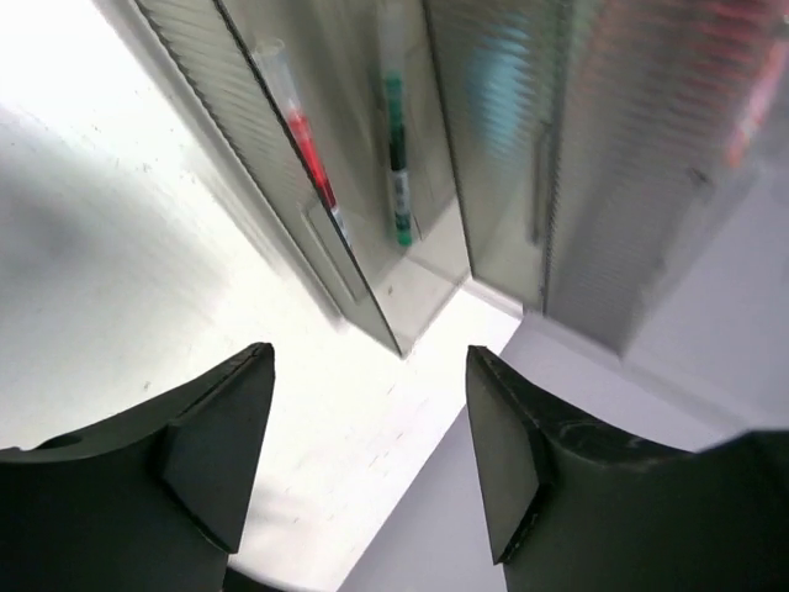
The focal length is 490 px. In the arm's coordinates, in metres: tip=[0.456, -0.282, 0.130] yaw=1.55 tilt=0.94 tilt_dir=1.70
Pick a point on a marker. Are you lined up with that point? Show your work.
Marker: pixel (392, 42)
Going straight down, the gripper lands at: (163, 234)
Gap right in the image ≈ 0.135 m
Gap up in the image ≈ 0.044 m
Image right, in the arm's axes = (cos(yaw), sin(yaw)) = (cos(1.55), sin(1.55)) = (0.021, 1.000)
Image up, in the arm's axes = (-sin(yaw), cos(yaw)) = (-1.000, 0.021)
Move = gap right × image right + gap up × image up = 0.135 × (0.021, 1.000) + 0.044 × (-1.000, 0.021) = (-0.041, 0.136) m
Target = tip + move = (0.456, -0.282) + (-0.041, 0.136) = (0.415, -0.146) m
Distance to move = √((-0.041)² + 0.136²) = 0.142 m
Lined up (within 0.02 m)? 0.142 ≥ 0.02, so no
